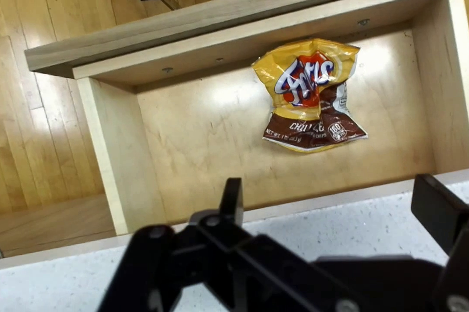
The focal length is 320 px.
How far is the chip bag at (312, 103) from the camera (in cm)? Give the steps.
True span ≈ 12.1 cm
Opposite edges: (303, 41), (319, 150)
Span in the image = √((319 − 303)² + (150 − 41)²) = 110 px
Depth = focal length × true span ÷ span in the image = 320 × 12.1 ÷ 110 = 35.2 cm
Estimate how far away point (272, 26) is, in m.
0.288
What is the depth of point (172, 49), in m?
0.300
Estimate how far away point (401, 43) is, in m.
0.366
